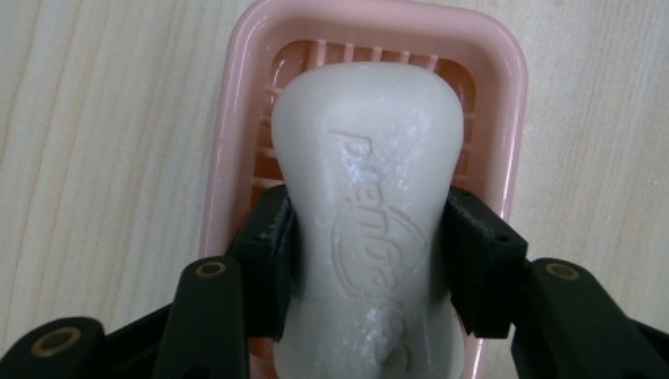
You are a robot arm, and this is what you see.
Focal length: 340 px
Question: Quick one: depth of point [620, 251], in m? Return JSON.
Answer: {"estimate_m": 0.127}

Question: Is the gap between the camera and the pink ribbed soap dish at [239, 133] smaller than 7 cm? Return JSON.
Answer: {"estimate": false}

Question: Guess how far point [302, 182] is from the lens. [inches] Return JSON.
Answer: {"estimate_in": 3.1}

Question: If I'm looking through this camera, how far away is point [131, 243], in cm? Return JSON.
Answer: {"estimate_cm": 12.9}

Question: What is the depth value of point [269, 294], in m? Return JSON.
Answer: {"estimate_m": 0.070}

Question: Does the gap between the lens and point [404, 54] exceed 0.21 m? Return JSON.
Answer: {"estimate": false}

